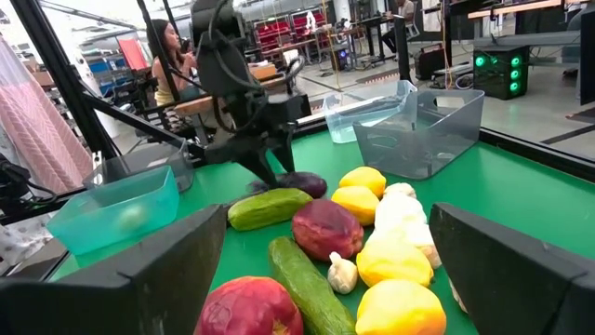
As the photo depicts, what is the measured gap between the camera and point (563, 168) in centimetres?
39.4

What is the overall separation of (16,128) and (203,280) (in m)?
4.212

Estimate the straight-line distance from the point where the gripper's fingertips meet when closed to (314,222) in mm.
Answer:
221

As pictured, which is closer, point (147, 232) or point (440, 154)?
point (440, 154)

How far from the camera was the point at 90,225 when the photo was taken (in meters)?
0.482

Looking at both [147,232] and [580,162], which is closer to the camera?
[580,162]

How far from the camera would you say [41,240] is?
133.32 inches

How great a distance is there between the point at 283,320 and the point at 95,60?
15.726ft

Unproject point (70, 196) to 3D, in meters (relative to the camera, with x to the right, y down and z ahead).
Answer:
(-0.628, 0.085, 0.839)

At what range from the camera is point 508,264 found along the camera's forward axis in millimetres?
73

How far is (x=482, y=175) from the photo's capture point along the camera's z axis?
16.87 inches

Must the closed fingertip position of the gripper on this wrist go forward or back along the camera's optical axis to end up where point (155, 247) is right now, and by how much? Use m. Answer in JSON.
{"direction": "back", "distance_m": 0.038}

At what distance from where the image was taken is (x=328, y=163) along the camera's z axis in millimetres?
619

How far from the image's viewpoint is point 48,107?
136.26 inches

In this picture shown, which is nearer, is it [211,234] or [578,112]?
[211,234]

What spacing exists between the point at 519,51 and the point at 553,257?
4125 millimetres

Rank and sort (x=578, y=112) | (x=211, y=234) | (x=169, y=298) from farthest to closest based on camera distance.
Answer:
(x=578, y=112), (x=211, y=234), (x=169, y=298)

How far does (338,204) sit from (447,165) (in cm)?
23.3

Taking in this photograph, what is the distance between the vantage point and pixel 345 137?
0.700 meters

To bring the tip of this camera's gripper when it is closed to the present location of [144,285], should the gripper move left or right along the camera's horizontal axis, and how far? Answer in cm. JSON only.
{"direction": "left", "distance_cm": 4.1}

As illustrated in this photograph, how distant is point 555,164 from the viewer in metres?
0.405

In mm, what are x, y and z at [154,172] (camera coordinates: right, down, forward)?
(-292, 14, 628)

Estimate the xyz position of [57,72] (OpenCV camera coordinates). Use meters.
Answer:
(-0.540, -0.212, 0.682)

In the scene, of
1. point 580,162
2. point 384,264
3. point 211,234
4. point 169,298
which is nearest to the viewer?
point 169,298

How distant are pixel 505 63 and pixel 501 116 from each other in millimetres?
771

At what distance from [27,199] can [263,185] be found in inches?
30.54

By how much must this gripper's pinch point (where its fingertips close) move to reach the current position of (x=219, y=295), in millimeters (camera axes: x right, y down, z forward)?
(-70, 82, 127)
